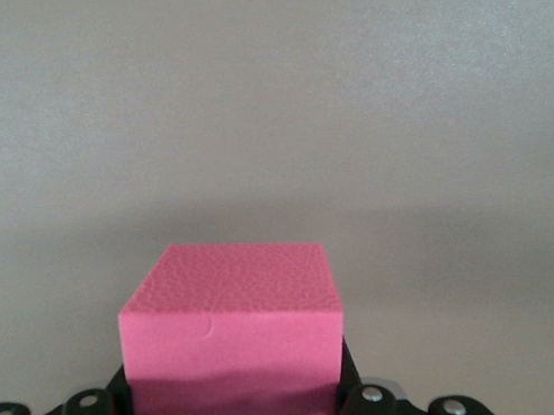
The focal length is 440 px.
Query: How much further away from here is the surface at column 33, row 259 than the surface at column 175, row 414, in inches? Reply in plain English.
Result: Behind the surface at column 175, row 414, at a greater camera distance, sits the surface at column 33, row 259, by 7.5in.
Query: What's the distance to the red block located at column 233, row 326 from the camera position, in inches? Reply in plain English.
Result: Relative to the camera, the red block located at column 233, row 326 sits at a depth of 4.7in.
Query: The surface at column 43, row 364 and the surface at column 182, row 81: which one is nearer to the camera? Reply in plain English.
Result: Of the surface at column 43, row 364 and the surface at column 182, row 81, the one in front from the camera's view is the surface at column 182, row 81.
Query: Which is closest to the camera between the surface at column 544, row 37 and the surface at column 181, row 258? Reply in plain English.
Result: Of the surface at column 544, row 37 and the surface at column 181, row 258, the camera is closer to the surface at column 181, row 258.
